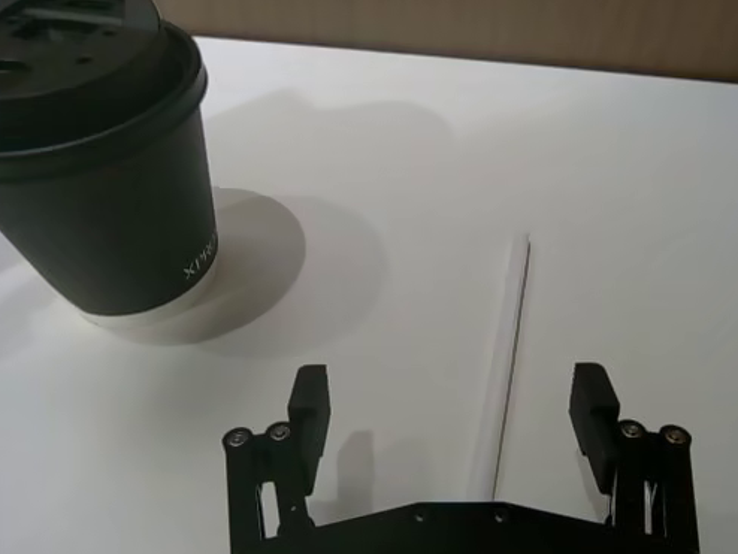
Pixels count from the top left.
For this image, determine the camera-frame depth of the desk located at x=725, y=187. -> 294 millimetres
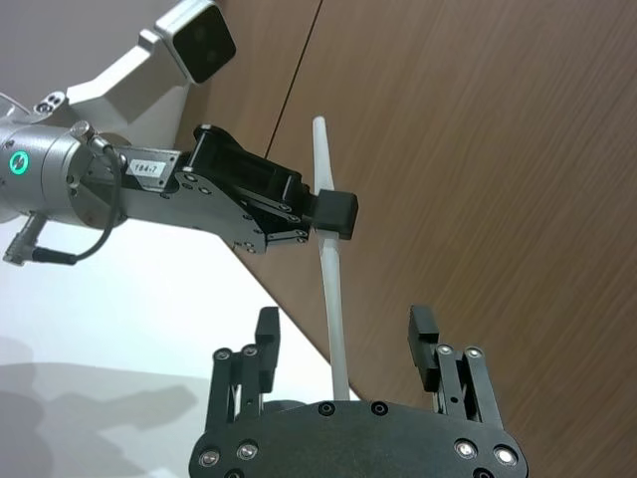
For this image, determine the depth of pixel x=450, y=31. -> 449 millimetres
